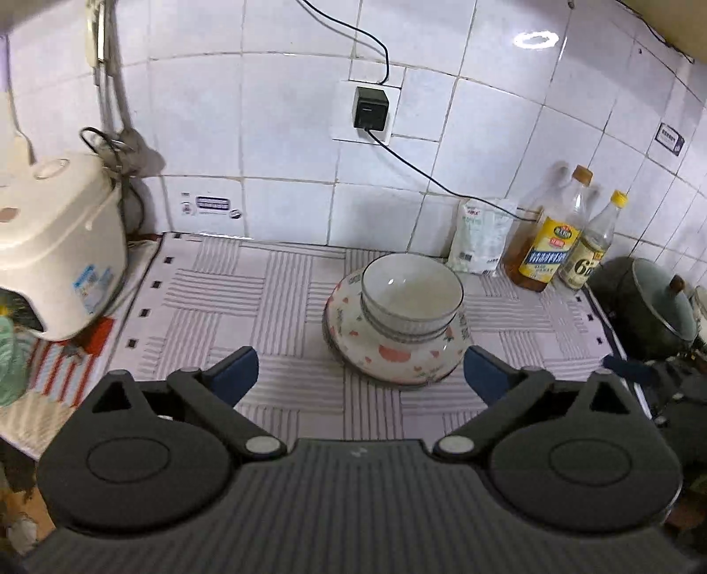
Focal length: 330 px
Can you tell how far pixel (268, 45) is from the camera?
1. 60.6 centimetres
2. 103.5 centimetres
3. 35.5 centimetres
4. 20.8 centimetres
3
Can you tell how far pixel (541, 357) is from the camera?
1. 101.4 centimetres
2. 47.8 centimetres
2
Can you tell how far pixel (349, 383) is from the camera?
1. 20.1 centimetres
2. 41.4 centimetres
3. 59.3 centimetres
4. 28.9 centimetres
2
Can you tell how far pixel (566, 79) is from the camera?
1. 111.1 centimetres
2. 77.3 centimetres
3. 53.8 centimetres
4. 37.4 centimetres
4
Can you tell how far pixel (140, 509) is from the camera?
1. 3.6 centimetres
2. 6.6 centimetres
1
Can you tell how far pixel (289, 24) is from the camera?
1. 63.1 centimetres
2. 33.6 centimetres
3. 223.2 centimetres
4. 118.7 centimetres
2
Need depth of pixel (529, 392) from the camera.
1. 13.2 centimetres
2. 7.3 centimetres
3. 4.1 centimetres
2
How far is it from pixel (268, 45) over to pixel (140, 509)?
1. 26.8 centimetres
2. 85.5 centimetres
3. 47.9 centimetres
3
